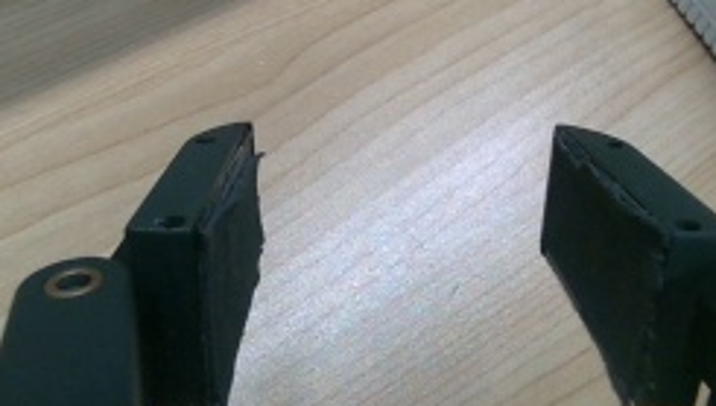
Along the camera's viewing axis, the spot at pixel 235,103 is 18cm out.
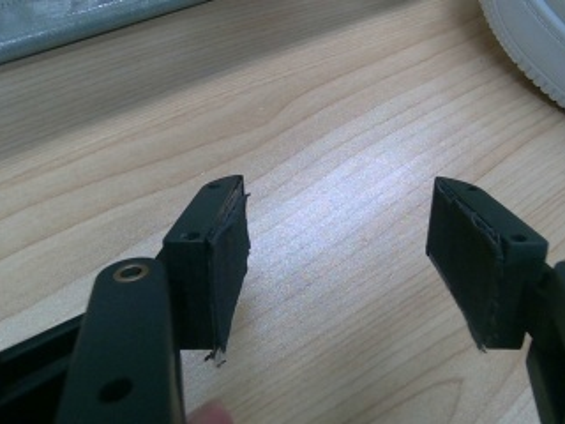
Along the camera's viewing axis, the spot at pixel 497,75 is 19cm out.
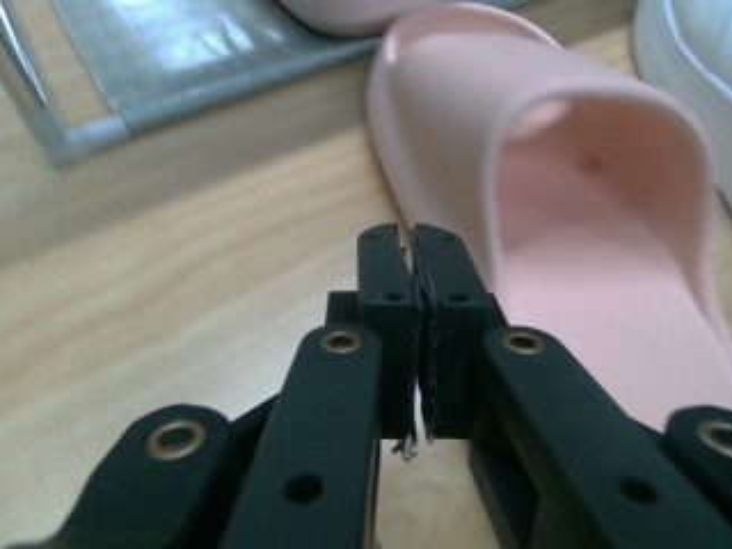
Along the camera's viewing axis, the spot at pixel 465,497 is 16cm out.
